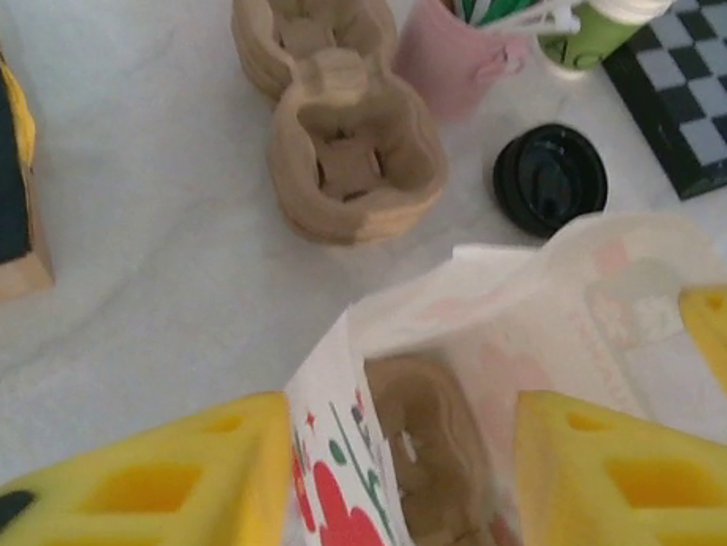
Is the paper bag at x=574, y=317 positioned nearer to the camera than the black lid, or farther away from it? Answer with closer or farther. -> closer
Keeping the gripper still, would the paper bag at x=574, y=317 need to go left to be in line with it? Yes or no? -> yes
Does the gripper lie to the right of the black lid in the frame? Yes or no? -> no
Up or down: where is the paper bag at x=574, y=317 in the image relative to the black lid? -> down
